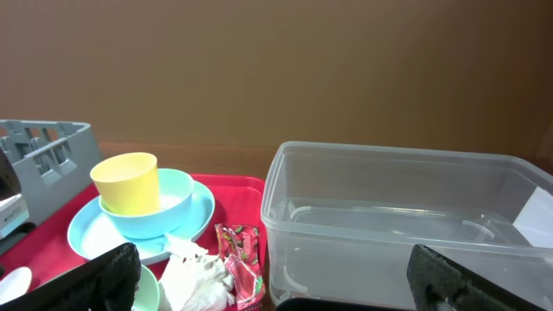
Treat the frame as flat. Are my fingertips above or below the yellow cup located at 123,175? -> Below
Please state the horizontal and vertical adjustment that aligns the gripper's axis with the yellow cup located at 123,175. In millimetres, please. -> 179 millimetres left, 89 millimetres down
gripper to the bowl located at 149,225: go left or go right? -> Left
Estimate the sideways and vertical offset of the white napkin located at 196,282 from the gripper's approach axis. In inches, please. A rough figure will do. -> 3 inches left, 6 inches down
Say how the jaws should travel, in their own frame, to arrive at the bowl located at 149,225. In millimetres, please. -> 149 millimetres left, 143 millimetres down, 192 millimetres forward
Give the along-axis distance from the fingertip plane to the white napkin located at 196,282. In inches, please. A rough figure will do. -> Approximately 5 inches
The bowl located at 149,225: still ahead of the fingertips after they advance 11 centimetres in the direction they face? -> Yes
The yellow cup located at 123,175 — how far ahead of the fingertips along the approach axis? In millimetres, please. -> Approximately 217 millimetres
